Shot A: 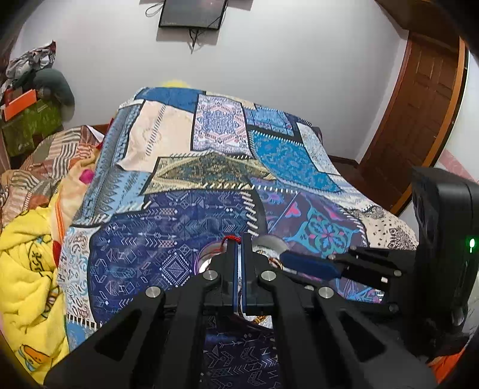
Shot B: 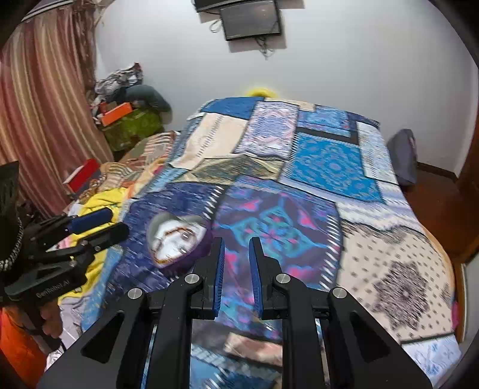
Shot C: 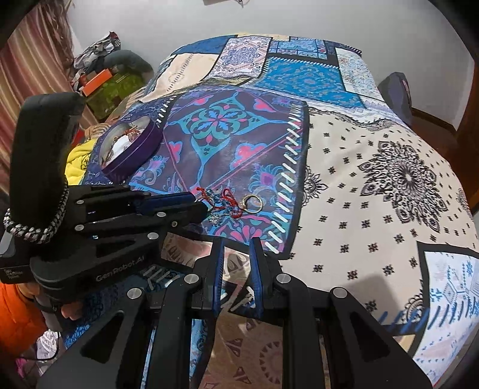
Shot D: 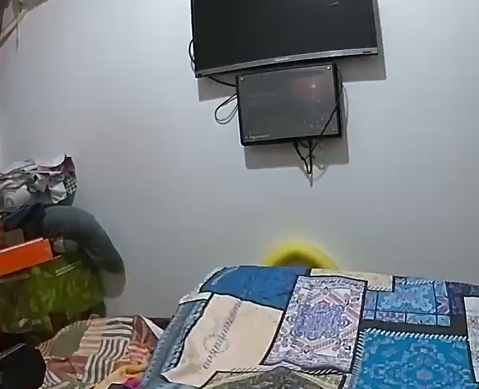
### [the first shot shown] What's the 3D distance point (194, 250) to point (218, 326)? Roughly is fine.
about 83 millimeters

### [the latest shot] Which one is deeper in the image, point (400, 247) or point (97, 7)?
point (97, 7)

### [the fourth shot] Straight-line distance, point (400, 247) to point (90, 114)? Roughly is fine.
about 1564 millimeters

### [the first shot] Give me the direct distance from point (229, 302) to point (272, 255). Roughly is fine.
about 120 millimeters

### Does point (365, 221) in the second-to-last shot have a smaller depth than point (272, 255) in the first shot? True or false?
true

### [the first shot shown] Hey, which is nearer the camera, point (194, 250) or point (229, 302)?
point (229, 302)

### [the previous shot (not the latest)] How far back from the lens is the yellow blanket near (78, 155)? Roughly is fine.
about 425 millimeters

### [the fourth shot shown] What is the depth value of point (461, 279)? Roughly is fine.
about 1449 millimeters

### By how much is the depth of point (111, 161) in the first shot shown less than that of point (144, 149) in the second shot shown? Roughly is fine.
718 millimeters

